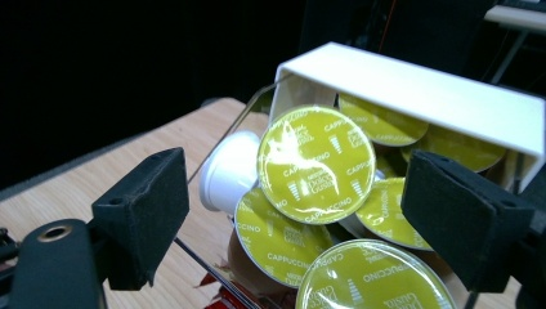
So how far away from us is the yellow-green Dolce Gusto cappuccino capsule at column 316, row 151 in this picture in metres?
About 0.124 metres

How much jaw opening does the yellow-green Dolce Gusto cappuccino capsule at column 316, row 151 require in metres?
About 0.051 metres

